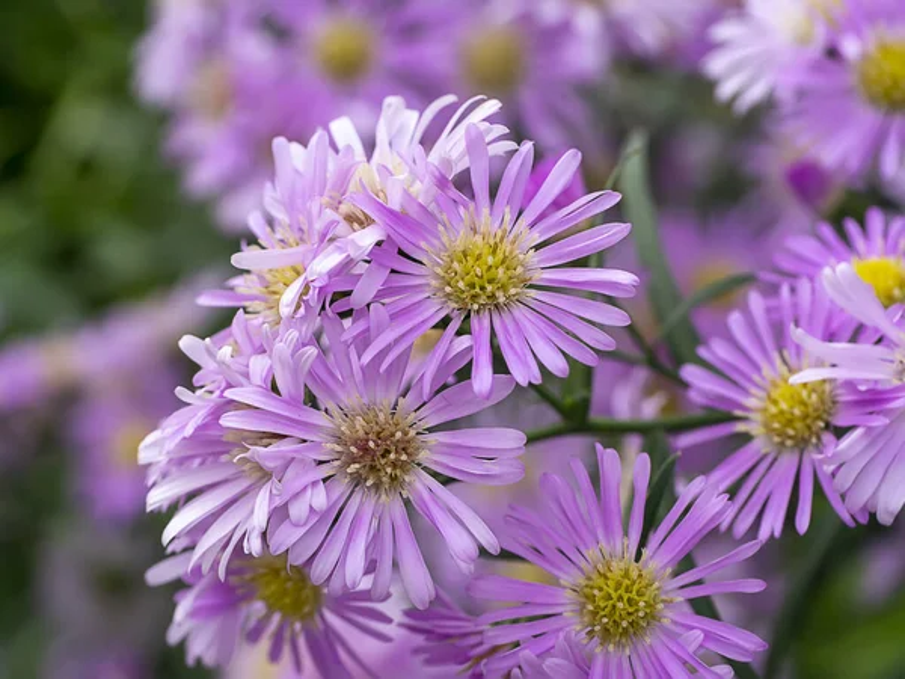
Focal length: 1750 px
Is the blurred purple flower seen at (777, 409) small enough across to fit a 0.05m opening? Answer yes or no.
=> yes
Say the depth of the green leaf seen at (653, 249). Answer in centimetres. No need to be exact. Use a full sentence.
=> Seen from the camera, the green leaf seen at (653, 249) lies at a depth of 18cm.
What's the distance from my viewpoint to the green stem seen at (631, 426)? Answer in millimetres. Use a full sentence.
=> From where the picture was taken, the green stem seen at (631, 426) is about 165mm away.
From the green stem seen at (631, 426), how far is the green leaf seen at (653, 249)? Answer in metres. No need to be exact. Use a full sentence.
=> The 3D distance between the green stem seen at (631, 426) and the green leaf seen at (653, 249) comes to 0.02m.
